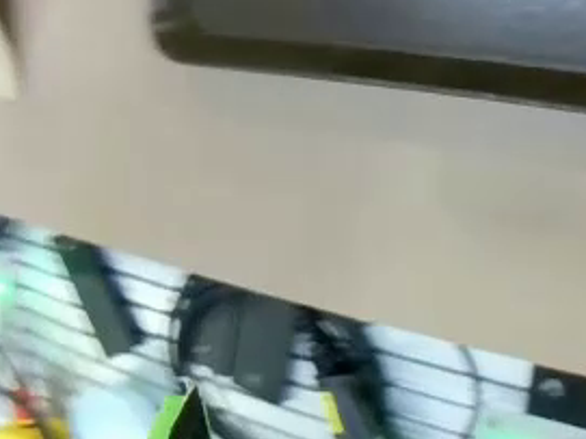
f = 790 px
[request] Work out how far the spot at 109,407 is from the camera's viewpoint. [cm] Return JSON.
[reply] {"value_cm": 82}
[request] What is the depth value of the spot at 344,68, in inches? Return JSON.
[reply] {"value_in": 18}
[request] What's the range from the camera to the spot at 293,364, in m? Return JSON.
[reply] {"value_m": 0.73}
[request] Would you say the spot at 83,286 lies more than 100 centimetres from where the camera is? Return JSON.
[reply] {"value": false}
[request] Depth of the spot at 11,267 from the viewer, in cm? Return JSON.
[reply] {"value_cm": 92}
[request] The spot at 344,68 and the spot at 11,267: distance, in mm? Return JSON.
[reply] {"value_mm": 615}
